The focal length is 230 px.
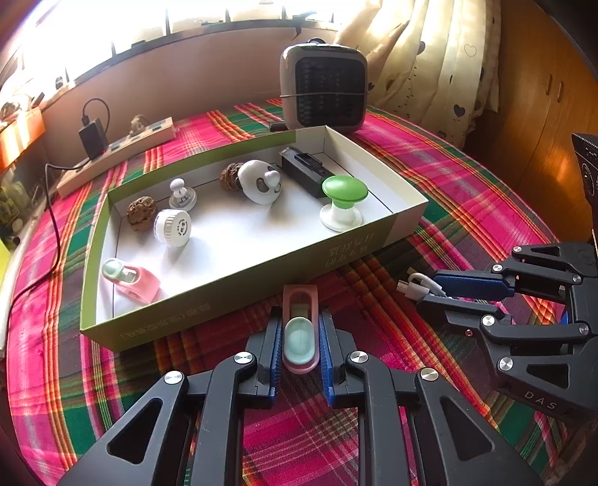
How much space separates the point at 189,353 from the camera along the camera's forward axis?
11.2cm

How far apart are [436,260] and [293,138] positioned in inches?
7.01

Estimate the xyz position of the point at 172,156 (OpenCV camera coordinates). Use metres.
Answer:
(-0.176, -0.135, 0.264)

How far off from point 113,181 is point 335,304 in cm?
33.4

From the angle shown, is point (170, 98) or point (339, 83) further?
point (170, 98)

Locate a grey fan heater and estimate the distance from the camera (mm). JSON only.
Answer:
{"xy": [323, 88], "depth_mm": 230}

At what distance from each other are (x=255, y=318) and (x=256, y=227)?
0.072 metres

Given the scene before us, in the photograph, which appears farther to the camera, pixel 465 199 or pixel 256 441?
pixel 465 199

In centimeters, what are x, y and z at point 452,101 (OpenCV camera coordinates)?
(54.8, -54.6, 54.9)

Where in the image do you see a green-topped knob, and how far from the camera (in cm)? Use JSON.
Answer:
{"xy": [344, 194], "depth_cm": 14.9}

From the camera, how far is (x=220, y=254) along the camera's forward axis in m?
0.155

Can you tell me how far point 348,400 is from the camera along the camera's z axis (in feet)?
0.212

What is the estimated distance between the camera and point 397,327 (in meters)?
0.125

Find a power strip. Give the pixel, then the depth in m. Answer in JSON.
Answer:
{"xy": [120, 153], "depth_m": 0.267}

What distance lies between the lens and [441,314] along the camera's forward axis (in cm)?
11.3

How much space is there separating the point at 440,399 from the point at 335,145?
232 mm

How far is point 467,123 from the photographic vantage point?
0.583 metres

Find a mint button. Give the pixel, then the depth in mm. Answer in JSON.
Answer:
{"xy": [300, 341], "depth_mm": 100}

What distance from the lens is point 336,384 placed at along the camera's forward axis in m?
0.070

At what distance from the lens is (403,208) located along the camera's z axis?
0.562ft

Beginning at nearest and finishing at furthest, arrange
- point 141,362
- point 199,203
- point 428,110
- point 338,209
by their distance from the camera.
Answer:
point 141,362
point 338,209
point 199,203
point 428,110

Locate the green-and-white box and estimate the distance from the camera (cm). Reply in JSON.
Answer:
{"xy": [262, 269], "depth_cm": 11.0}

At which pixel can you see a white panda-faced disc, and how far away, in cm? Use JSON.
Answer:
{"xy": [260, 181], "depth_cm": 17.2}
